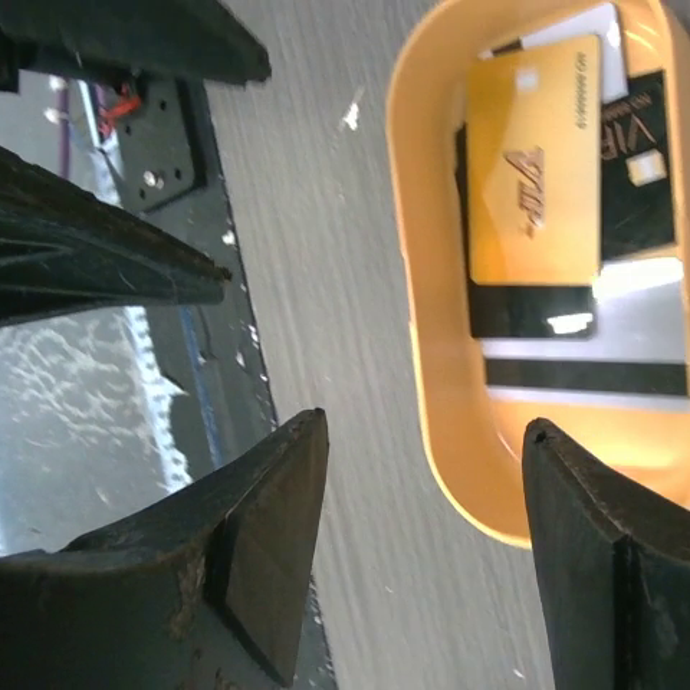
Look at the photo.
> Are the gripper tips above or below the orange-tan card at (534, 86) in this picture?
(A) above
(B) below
B
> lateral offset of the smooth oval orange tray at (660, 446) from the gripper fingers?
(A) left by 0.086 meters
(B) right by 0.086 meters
B
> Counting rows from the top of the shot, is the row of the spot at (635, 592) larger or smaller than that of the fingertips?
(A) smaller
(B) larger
B
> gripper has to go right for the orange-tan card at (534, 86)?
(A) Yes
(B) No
A
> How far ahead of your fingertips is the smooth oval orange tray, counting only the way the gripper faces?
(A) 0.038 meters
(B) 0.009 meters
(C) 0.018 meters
A
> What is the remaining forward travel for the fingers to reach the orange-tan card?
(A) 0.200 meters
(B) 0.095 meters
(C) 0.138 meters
C
